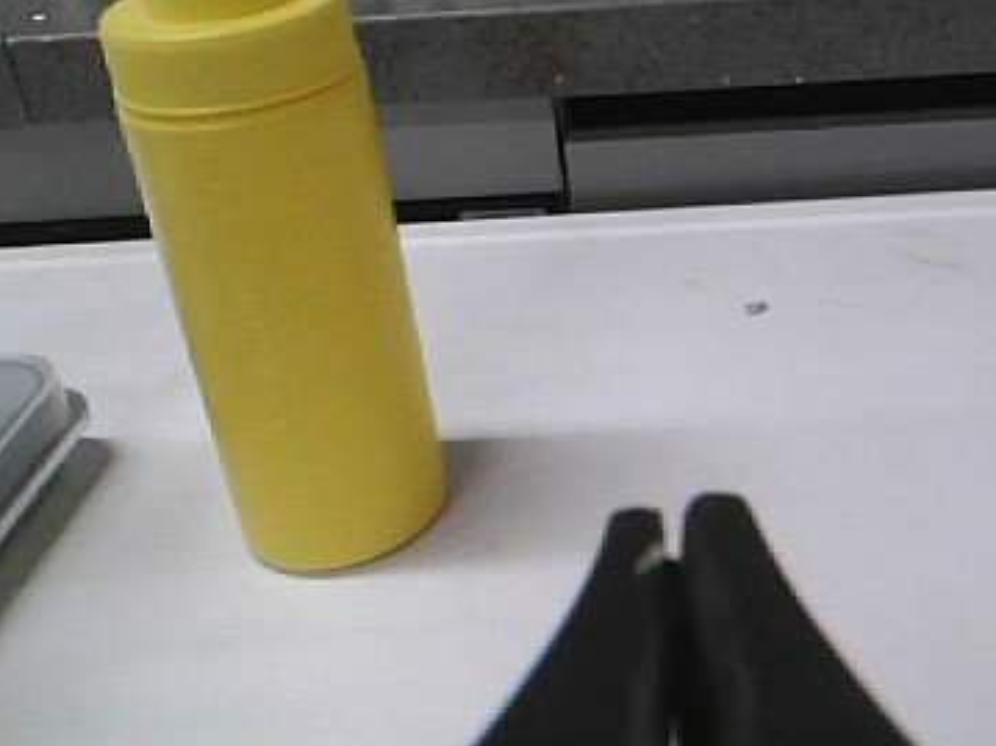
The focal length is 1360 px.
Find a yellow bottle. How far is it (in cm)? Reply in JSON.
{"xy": [231, 48], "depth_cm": 32.7}
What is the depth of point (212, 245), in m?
0.34
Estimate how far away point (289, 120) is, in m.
0.34
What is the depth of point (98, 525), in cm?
42.7
